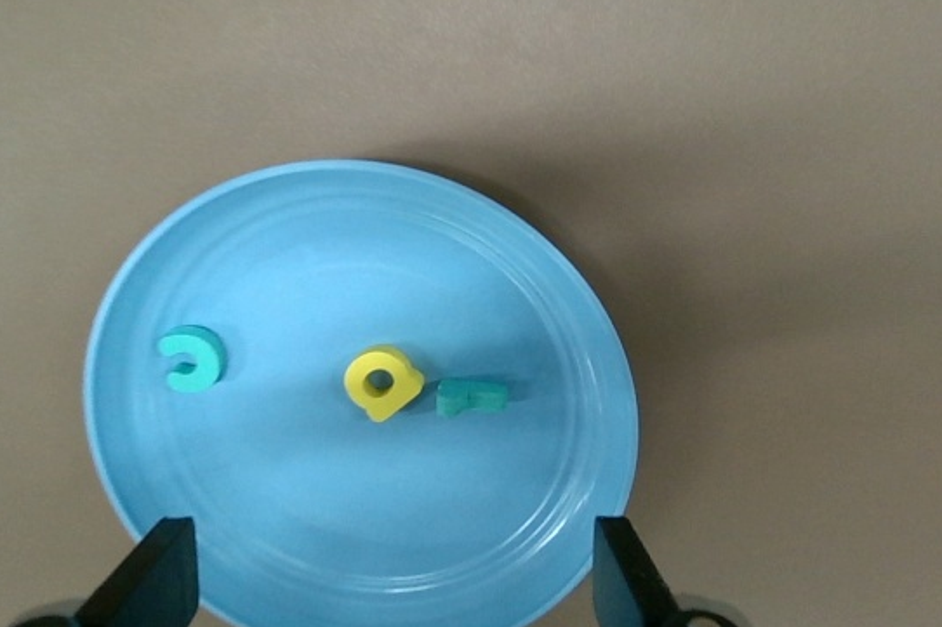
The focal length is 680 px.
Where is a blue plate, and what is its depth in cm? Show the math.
Position in the image: (557, 304)
Opposite edges: (166, 218), (558, 601)
Apparent size = √((558 − 166)² + (601 − 218)²) = 548 px
Real size ≈ 19.5 cm
Distance from the camera = focal length × real size ÷ apparent size = 680 × 19.5 ÷ 548 = 24.2 cm
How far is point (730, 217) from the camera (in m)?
0.233
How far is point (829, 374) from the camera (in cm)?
24.6
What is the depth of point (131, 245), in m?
0.252
